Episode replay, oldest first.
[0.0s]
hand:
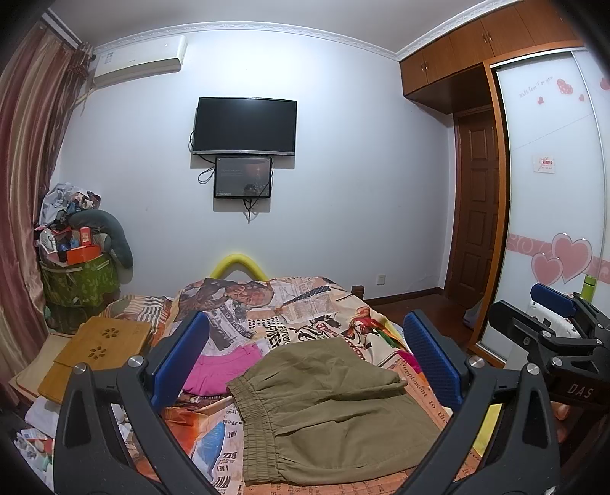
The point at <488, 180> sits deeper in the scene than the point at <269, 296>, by 0.69 metres.
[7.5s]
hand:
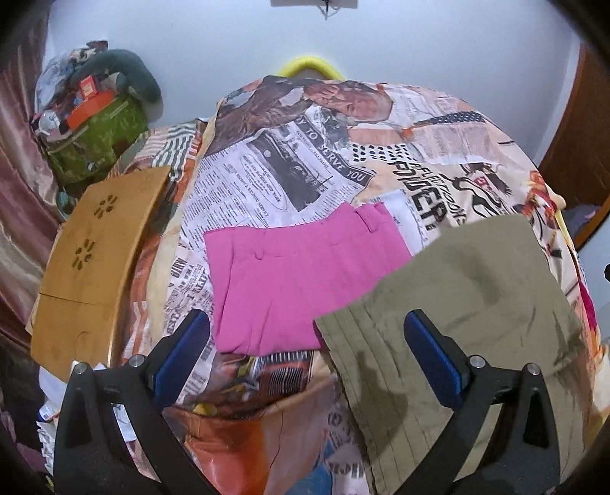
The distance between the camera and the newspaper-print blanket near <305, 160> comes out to 0.42 metres.
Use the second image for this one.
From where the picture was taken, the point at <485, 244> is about 0.20 metres away.
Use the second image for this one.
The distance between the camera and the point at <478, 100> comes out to 1.02 metres.
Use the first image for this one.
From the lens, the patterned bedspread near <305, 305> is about 0.90 metres away.
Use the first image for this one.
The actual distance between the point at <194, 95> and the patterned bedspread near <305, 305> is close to 1.67 metres.
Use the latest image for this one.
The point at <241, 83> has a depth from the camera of 1.02 metres.
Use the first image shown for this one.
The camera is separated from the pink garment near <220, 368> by 0.58 metres.
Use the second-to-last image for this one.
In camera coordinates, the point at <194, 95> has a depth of 1.36 metres.
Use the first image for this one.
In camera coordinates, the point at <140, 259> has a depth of 1.48 metres.
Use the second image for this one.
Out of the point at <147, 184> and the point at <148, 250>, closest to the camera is the point at <148, 250>.
